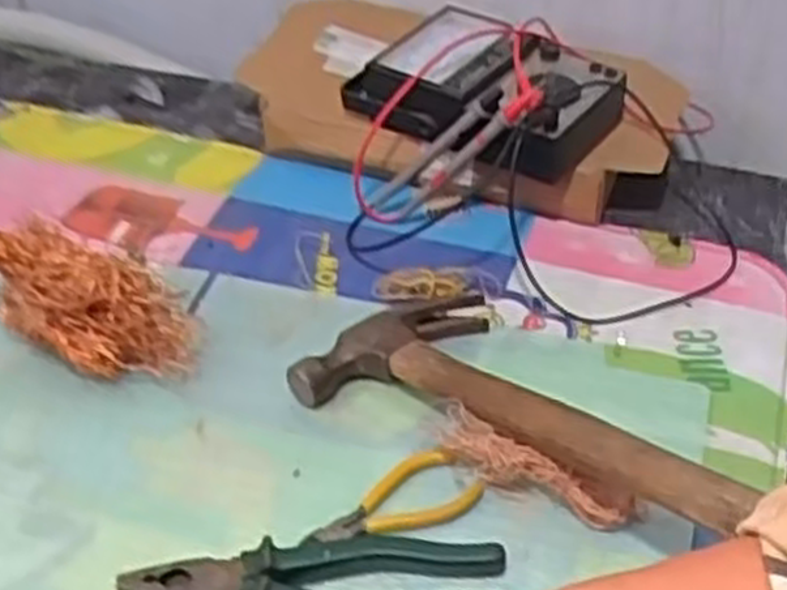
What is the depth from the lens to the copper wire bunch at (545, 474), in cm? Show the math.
Opposite edges: (445, 409), (637, 516)
Actual span across the view ≈ 12.5 cm
Apparent span = √((637 − 445)² + (516 − 409)²) = 220 px
Focal length ≈ 1040 px
Depth = focal length × actual span ÷ apparent span = 1040 × 12.5 ÷ 220 = 59.1 cm
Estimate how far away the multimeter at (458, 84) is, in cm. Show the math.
Opposite edges: (380, 52), (610, 134)
Actual span across the view ≈ 17.8 cm
Apparent span = √((610 − 380)² + (134 − 52)²) = 244 px
Depth = focal length × actual span ÷ apparent span = 1040 × 17.8 ÷ 244 = 75.9 cm
